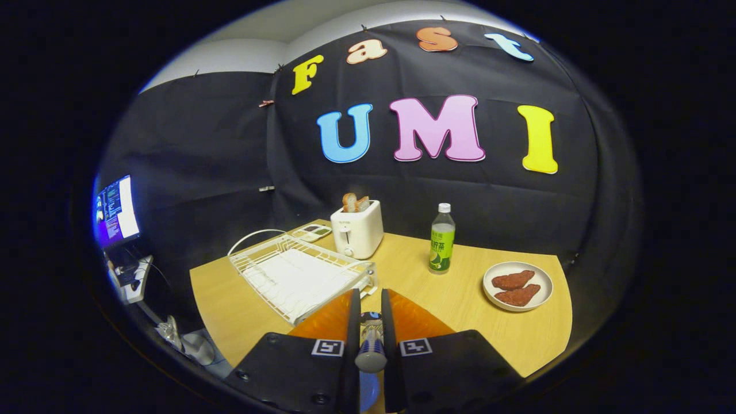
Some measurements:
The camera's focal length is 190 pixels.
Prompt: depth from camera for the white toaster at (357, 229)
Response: Maybe 52.5 cm.

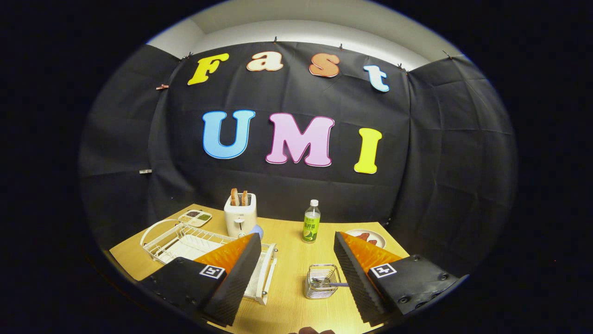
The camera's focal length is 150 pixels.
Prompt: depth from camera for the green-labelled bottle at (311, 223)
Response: Maybe 52.5 cm.

